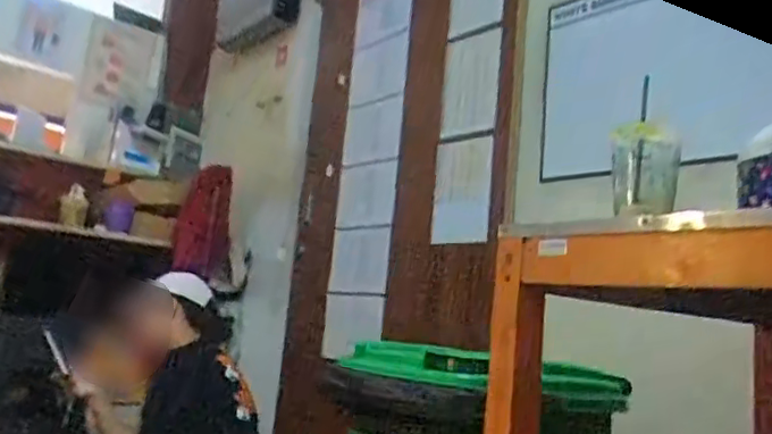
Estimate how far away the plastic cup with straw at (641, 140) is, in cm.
78.3
